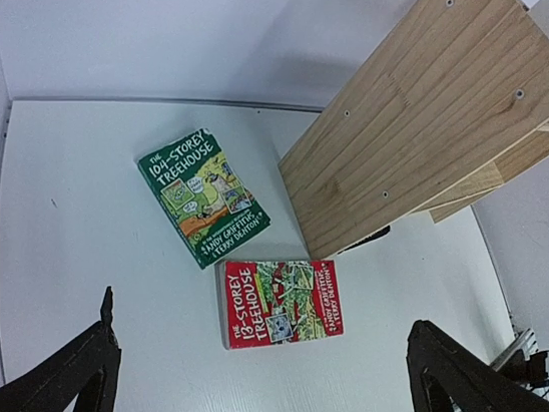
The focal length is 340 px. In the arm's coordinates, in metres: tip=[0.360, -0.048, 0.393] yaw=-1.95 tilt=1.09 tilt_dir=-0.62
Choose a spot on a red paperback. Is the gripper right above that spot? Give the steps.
Red paperback: pixel (281, 303)
Spot straight below the gripper: (144, 359)
Gap right in the picture ≈ 0.193 m
Gap up in the picture ≈ 0.101 m
Picture right, in the arm's axes = (cos(yaw), sin(yaw)) = (cos(-1.95), sin(-1.95)) = (-0.370, -0.929)
Picture up, in the arm's axes = (-sin(yaw), cos(yaw)) = (0.929, -0.370)
Move = gap right × picture right + gap up × picture up = 0.193 × (-0.370, -0.929) + 0.101 × (0.929, -0.370) = (0.022, -0.217) m
New position = tip + move = (0.360, -0.048) + (0.022, -0.217) = (0.382, -0.265) m
Length of the move = √(0.022² + (-0.217)²) = 0.218 m
Lined up (within 0.02 m)? 0.218 ≥ 0.02, so no
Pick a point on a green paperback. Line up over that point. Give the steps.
Green paperback: pixel (203, 197)
Spot straight below the gripper: (144, 359)
Gap right in the picture ≈ 0.056 m
Gap up in the picture ≈ 0.248 m
Picture right, in the arm's axes = (cos(yaw), sin(yaw)) = (cos(-1.95), sin(-1.95)) = (-0.370, -0.929)
Picture up, in the arm's axes = (-sin(yaw), cos(yaw)) = (0.929, -0.370)
Move = gap right × picture right + gap up × picture up = 0.056 × (-0.370, -0.929) + 0.248 × (0.929, -0.370) = (0.210, -0.144) m
New position = tip + move = (0.360, -0.048) + (0.210, -0.144) = (0.570, -0.192) m
Length of the move = √(0.210² + (-0.144)²) = 0.255 m
Already lined up (within 0.02 m)? 0.255 ≥ 0.02, so no
